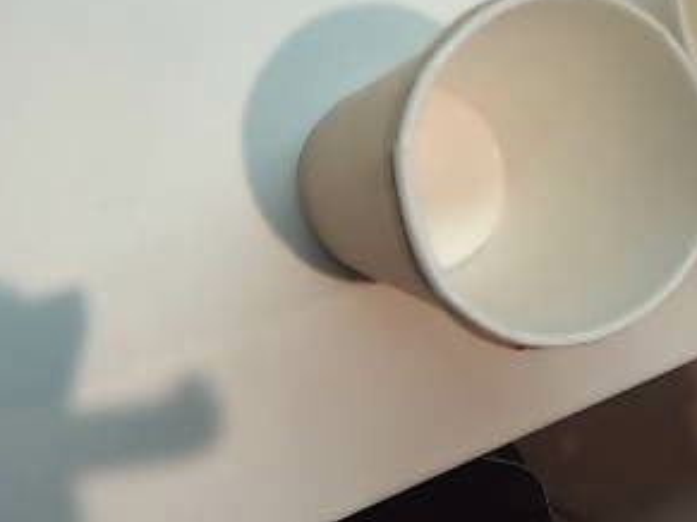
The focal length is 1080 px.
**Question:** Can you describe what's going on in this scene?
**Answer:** A plain, pale cup stands on a light-coloured surface, seen from above at an angle so its empty inside shows. Bluish-grey shadows fall across the surface beside it and at the left. A dark area lies beyond the surface's edge at the lower right.

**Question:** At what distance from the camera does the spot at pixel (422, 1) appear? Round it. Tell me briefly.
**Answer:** Roughly 31 cm from the viewpoint.

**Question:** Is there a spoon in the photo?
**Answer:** No, there's no spoon in view

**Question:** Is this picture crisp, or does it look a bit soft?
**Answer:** A bit soft and blurry

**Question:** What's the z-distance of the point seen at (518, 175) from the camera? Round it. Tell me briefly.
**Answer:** 30 cm.

